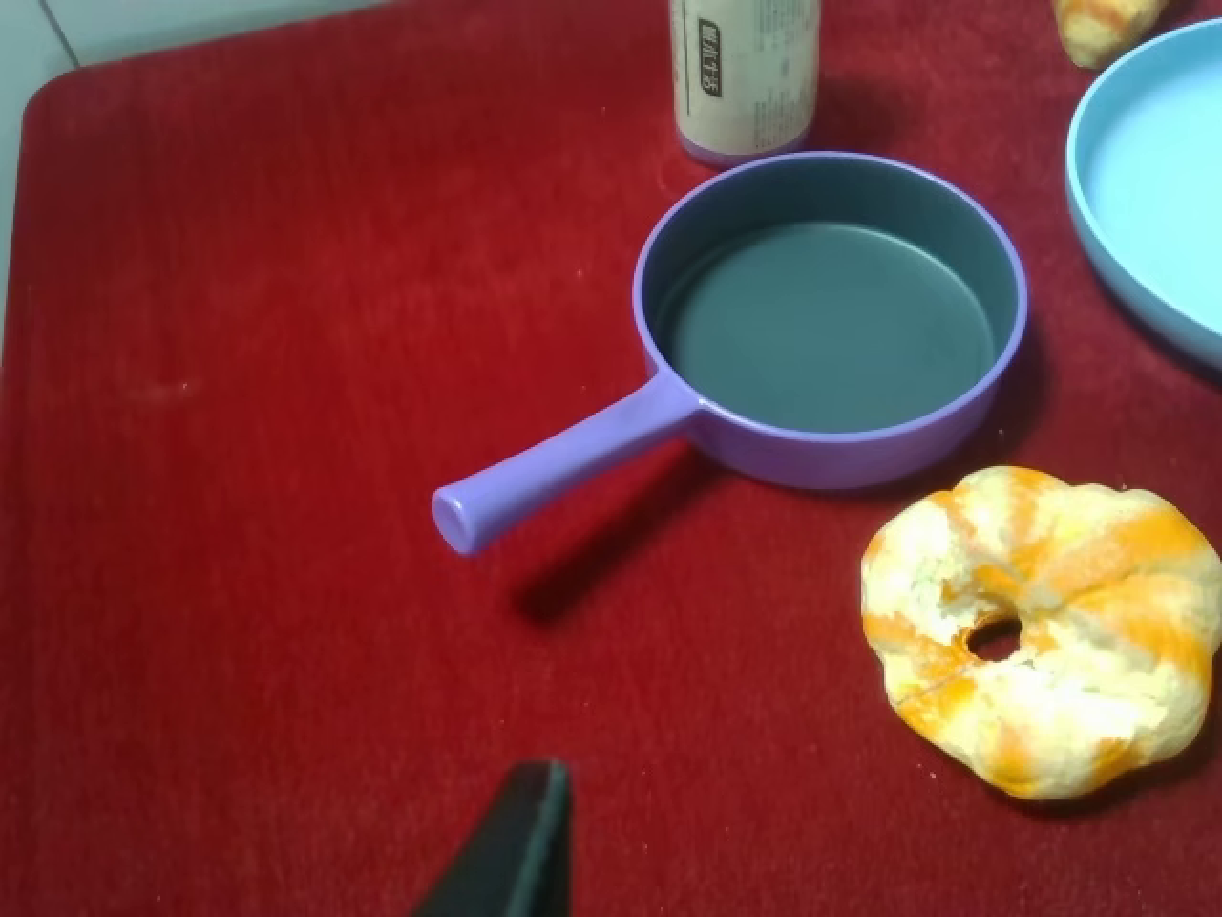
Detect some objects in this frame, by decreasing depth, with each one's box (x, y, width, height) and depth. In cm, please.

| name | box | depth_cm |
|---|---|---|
| light blue plate | [1067, 19, 155, 350] | 49.5 |
| purple frying pan | [432, 153, 595, 401] | 45.7 |
| yellow ring-shaped bread | [861, 466, 361, 333] | 34.0 |

